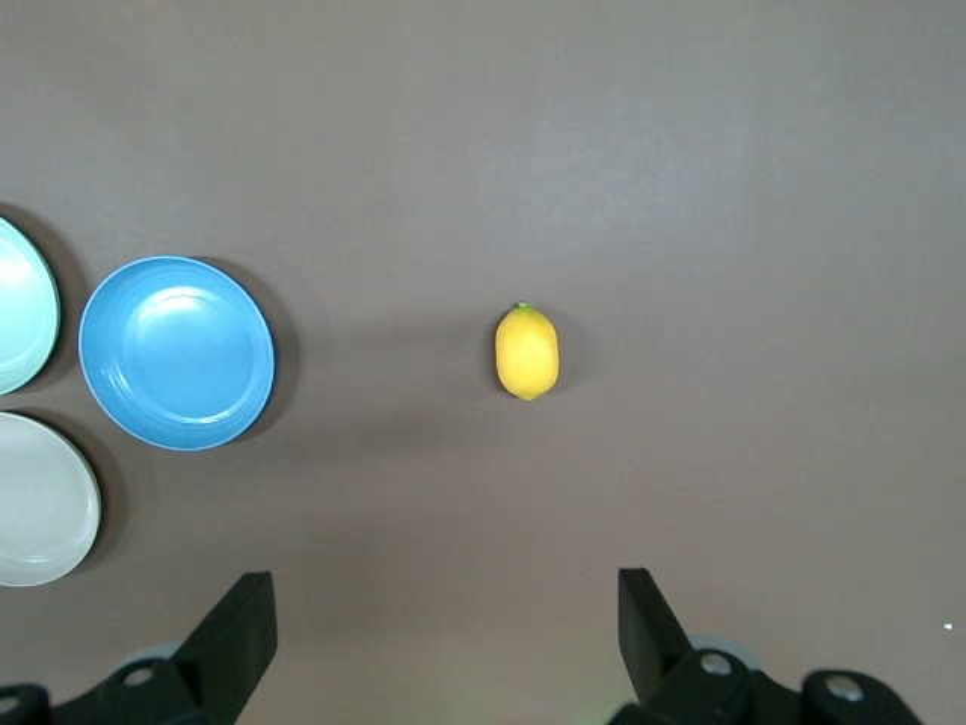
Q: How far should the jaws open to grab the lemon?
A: 6.2 cm
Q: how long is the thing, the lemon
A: 9.2 cm
